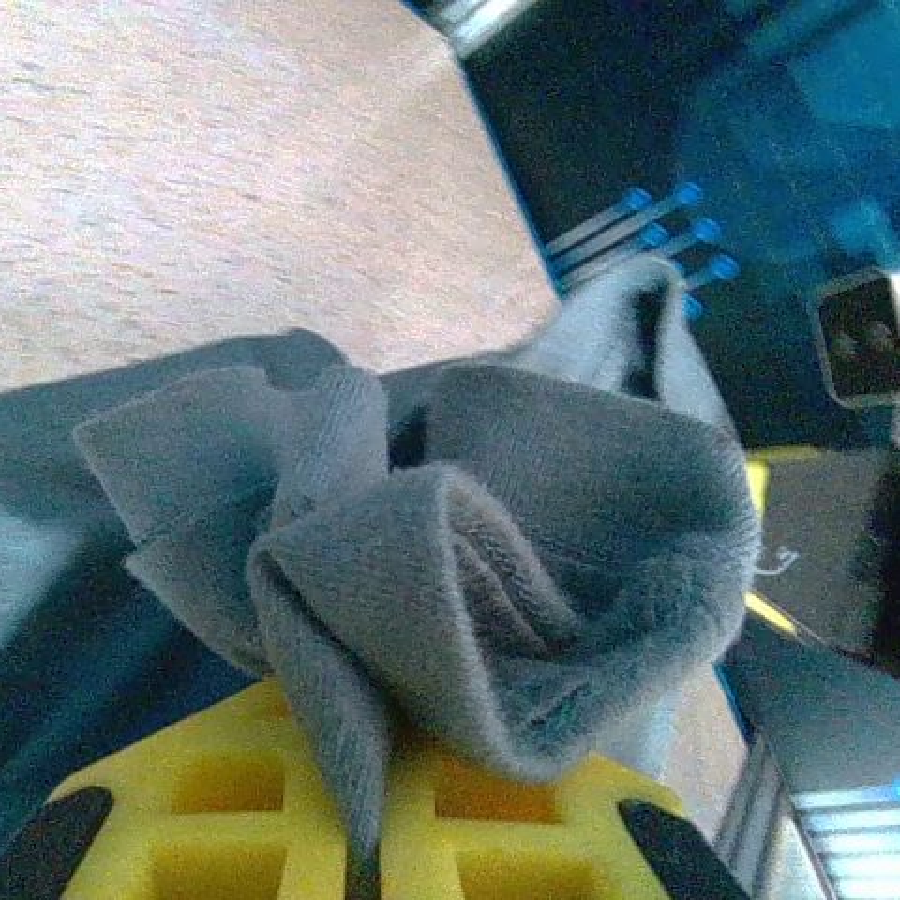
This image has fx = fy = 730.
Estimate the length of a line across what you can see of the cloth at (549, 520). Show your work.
True size ≈ 6.1 cm
Endpoints: (220, 654), (738, 445)
Size in pixels = sqrt((738 - 220)^2 + (654 - 445)^2) = 559 px
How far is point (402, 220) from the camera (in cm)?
46.8
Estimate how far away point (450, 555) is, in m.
0.062
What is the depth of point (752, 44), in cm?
60.0
